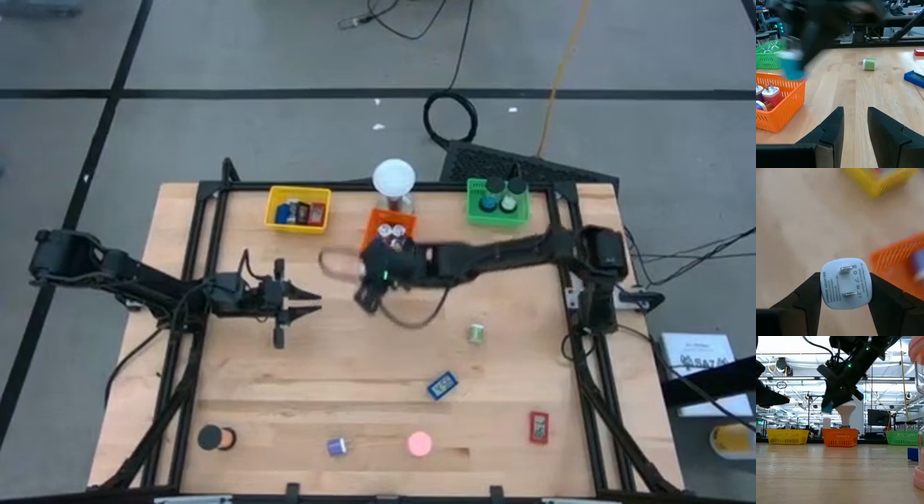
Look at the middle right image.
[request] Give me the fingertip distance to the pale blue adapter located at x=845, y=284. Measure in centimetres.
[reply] 2.0
